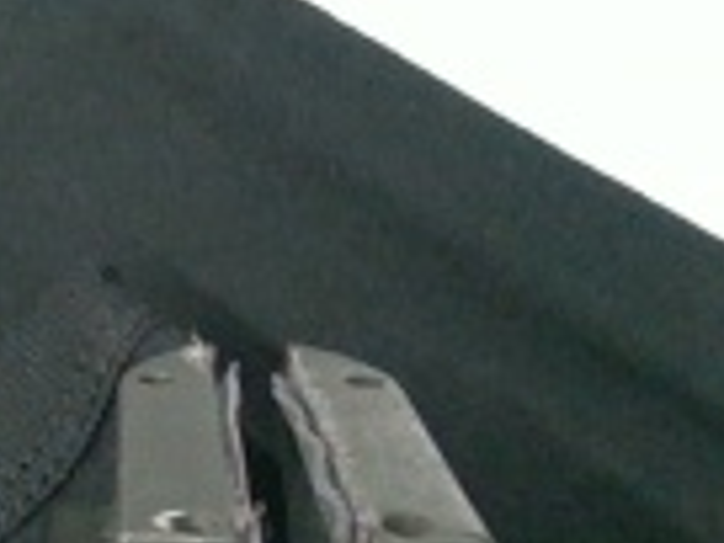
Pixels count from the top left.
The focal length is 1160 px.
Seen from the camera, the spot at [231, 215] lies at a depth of 6.2 in.
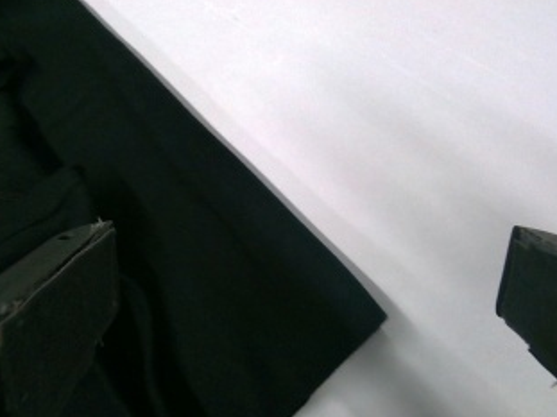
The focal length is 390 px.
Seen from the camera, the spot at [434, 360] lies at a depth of 5.2 in.
